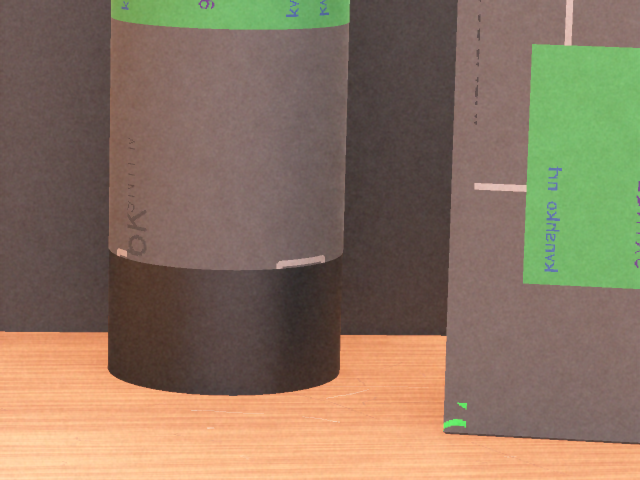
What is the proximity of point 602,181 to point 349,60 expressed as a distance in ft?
0.531

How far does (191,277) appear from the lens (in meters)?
0.776

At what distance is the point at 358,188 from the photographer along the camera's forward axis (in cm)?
86.7

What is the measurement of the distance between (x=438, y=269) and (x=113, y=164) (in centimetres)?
13.8

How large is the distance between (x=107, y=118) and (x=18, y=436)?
165 mm

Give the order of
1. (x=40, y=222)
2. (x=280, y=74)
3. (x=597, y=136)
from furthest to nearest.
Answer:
(x=40, y=222) → (x=280, y=74) → (x=597, y=136)

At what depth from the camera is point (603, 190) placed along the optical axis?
28.41 inches

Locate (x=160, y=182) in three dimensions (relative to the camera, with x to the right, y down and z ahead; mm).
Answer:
(-50, -18, 775)

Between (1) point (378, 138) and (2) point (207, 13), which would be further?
(1) point (378, 138)

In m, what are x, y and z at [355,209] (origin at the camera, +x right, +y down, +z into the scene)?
(0.012, -0.011, 0.868)

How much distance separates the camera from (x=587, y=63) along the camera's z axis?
0.716m

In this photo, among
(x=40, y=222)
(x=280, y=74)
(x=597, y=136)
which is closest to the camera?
(x=597, y=136)

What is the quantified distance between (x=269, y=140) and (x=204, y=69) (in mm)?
30

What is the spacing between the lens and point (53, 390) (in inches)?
30.83

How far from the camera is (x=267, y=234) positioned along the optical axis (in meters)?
0.775

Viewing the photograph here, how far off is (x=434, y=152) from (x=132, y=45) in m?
0.137

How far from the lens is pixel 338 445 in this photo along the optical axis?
28.52 inches

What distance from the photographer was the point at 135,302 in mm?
788

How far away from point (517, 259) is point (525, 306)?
14 mm

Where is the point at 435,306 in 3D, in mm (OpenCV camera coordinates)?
(41, 23, 876)

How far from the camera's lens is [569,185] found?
0.723 meters
